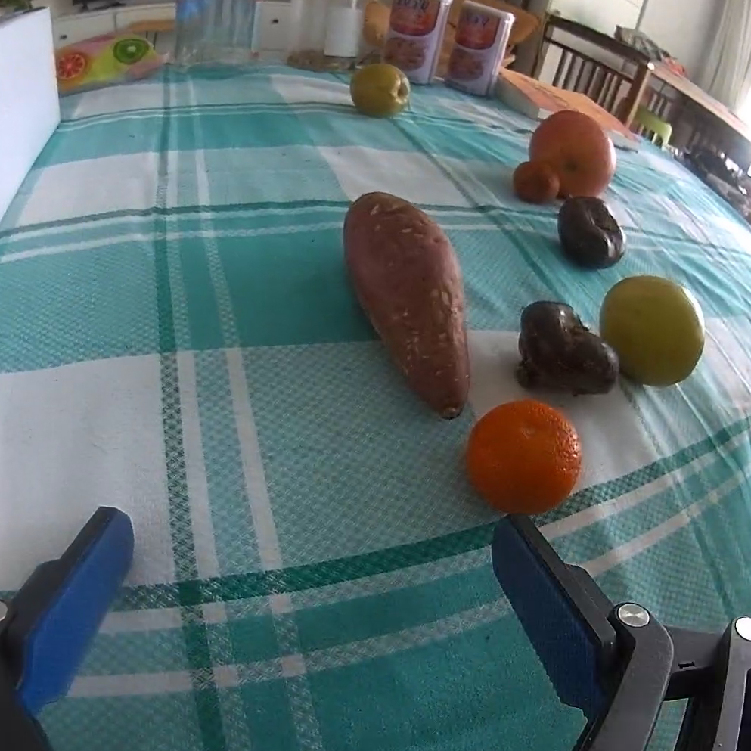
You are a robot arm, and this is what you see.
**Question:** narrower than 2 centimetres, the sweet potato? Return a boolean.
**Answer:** False

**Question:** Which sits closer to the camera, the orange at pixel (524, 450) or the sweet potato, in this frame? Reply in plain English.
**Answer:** It's the orange.

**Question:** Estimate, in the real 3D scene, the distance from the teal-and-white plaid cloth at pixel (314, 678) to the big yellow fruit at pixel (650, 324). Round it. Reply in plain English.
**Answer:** 18 centimetres or so.

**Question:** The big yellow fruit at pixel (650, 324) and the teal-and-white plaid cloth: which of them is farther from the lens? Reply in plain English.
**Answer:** Looks like the big yellow fruit.

